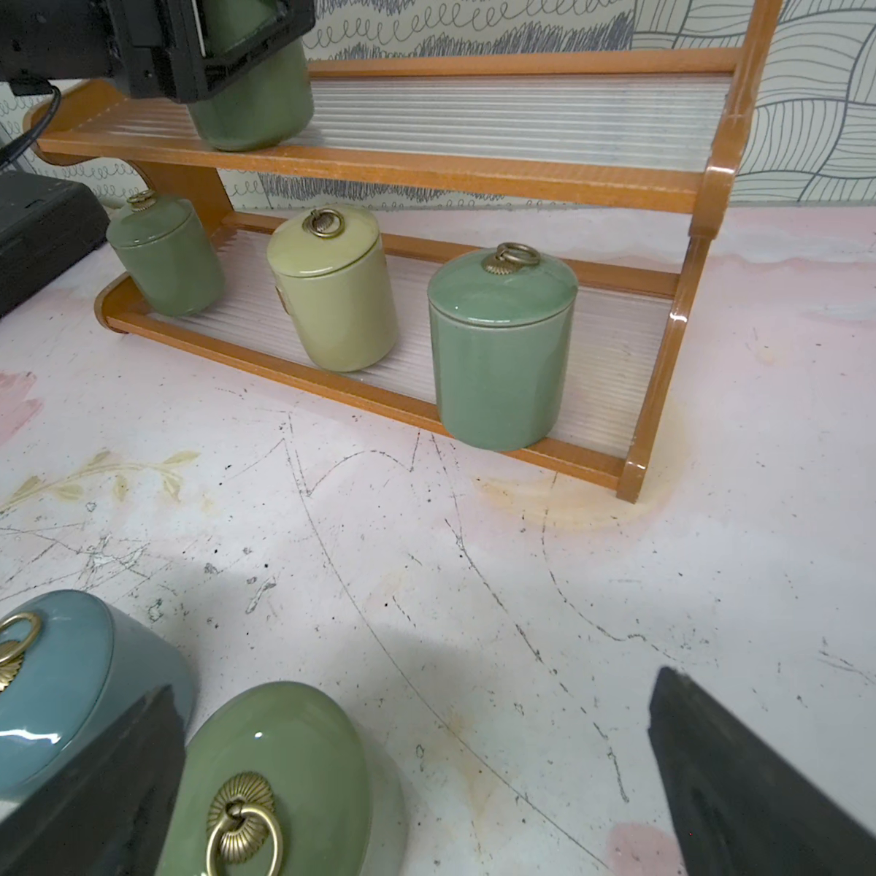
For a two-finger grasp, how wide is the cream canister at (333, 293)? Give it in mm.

Measured across, the cream canister at (333, 293) comes to 76 millimetres.

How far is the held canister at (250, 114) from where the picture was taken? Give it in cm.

The camera sees the held canister at (250, 114) at a depth of 27.8 centimetres.

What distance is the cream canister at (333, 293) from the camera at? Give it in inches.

From the lens, the cream canister at (333, 293) is about 12.7 inches away.

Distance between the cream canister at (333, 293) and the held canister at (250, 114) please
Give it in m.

The held canister at (250, 114) lies at a distance from the cream canister at (333, 293) of about 0.102 metres.

